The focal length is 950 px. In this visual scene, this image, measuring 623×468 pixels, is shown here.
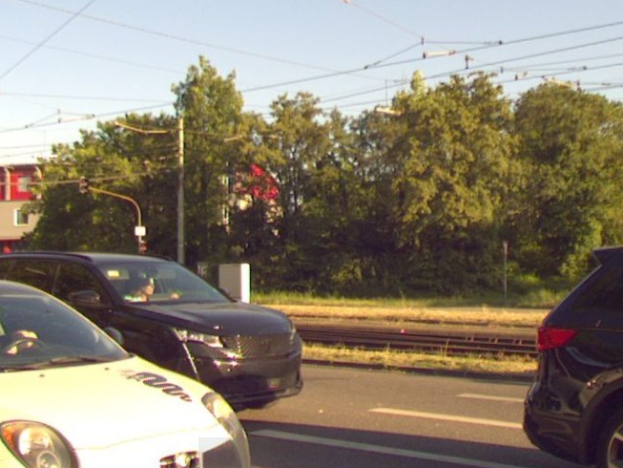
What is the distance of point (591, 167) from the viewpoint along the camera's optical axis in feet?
154

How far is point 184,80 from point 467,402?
5488 cm

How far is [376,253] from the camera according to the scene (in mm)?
54412

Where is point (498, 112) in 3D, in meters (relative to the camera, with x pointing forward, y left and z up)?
(47.68, -9.31, 5.88)

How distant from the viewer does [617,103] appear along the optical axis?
4915 centimetres

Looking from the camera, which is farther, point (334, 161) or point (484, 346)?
point (334, 161)

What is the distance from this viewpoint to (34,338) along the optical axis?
6.13 m

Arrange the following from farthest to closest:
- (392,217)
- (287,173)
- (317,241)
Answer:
(287,173)
(317,241)
(392,217)

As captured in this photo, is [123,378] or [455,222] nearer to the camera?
[123,378]

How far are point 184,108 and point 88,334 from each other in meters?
59.1

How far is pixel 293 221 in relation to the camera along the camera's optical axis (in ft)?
185

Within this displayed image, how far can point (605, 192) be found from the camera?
47.1 meters

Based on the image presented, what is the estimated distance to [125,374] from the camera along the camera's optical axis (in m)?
4.82

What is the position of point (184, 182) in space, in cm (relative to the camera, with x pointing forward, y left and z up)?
(6126, 814, 319)

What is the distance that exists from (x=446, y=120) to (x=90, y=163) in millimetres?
29814

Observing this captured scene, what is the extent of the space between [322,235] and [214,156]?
561 inches

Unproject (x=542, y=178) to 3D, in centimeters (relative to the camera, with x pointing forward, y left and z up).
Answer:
(4674, -1128, 263)

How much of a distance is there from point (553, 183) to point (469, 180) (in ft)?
14.9

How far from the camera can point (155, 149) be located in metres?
68.6

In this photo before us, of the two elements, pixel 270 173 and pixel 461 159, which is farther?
pixel 270 173

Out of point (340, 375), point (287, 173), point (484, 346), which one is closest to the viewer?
point (340, 375)

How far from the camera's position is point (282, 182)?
56.6 m

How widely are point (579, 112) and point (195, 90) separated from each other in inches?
1004
